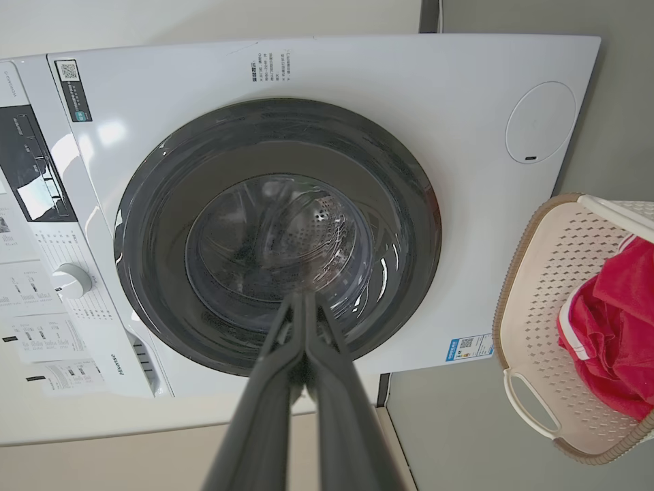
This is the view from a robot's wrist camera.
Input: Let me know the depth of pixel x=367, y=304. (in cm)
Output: 60 cm
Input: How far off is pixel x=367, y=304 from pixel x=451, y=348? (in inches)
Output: 9 in
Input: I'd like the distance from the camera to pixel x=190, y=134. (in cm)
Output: 39 cm
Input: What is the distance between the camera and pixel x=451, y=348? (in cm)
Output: 71 cm
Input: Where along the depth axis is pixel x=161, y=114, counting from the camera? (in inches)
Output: 16 in
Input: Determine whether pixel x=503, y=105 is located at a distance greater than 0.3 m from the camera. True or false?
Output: true
